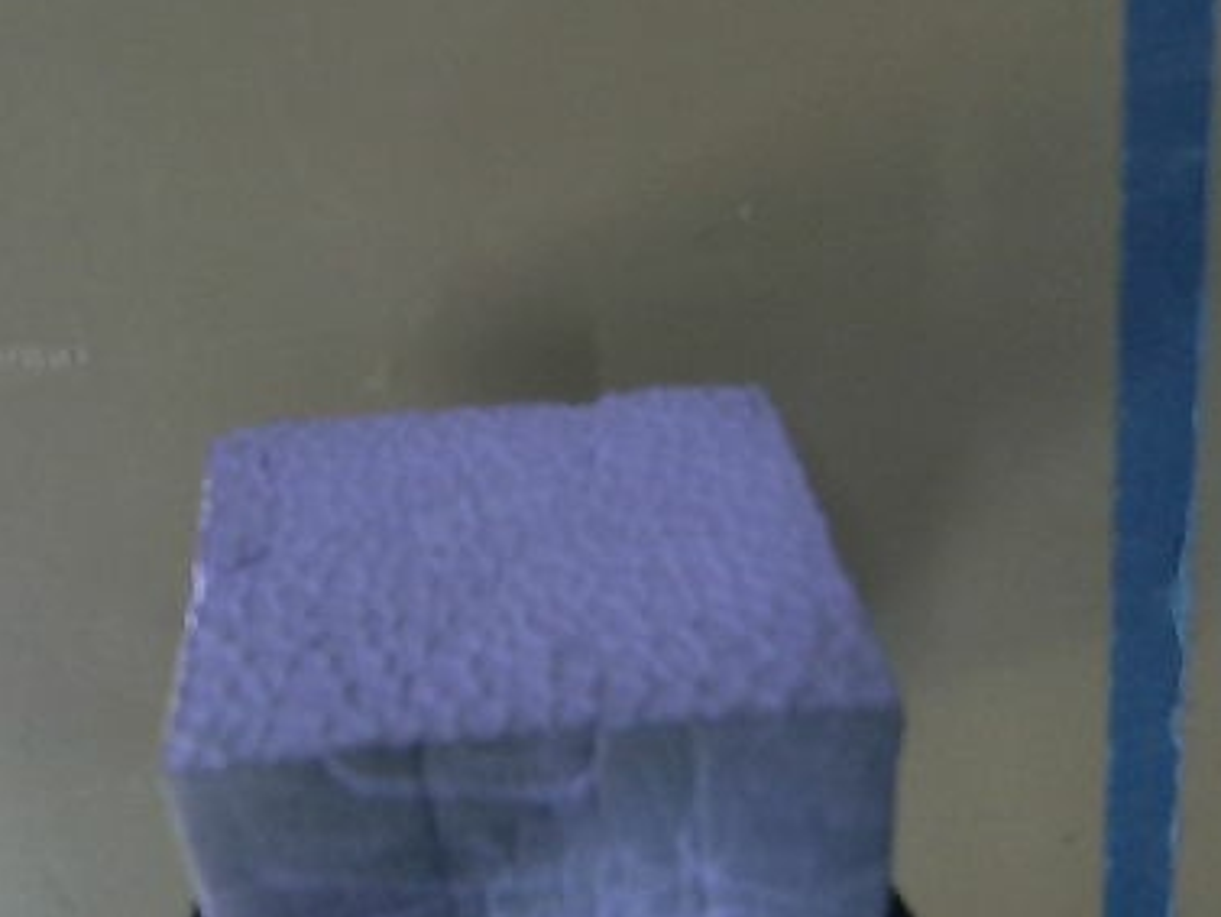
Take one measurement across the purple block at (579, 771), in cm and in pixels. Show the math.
Real size ≈ 5.5 cm
Endpoints: (170, 771), (892, 771)
Apparent size = 892 − 170 = 722 px
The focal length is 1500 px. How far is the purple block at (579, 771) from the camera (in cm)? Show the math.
Depth = focal length × real size / apparent size = 1500 × 5.5 / 722 = 11.4 cm
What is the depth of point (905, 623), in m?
0.19
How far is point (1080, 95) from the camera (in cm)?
16.5
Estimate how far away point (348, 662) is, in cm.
12.0
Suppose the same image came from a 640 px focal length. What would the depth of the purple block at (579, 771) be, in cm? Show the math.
Depth = focal length × real size / apparent size = 640 × 5.5 / 722 = 4.9 cm
